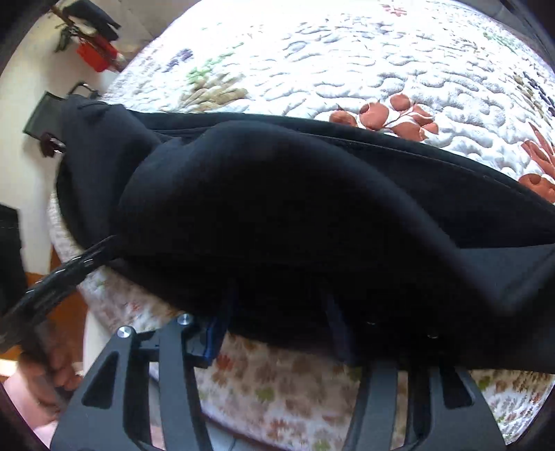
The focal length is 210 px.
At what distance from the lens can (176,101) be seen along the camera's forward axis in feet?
0.680

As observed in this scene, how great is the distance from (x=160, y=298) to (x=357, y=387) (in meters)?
0.150

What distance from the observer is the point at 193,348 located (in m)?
0.063

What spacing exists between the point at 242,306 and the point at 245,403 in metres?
0.074

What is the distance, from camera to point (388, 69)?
128 millimetres

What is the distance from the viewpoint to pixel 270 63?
17.3 cm

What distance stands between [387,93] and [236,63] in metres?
0.176

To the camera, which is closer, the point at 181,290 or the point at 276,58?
the point at 181,290

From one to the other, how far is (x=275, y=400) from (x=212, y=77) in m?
0.314

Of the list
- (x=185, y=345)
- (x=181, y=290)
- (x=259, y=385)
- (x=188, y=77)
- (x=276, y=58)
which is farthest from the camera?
(x=188, y=77)

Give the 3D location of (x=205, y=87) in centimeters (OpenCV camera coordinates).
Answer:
(-8.4, -16.1, 19.5)

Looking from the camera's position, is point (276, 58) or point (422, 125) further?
point (276, 58)

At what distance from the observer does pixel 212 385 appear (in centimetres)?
11.6

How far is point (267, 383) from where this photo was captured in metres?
0.106

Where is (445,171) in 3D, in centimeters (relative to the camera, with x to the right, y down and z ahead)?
(9.2, -3.1, 8.9)

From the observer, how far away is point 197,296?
123mm

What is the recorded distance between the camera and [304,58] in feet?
0.525

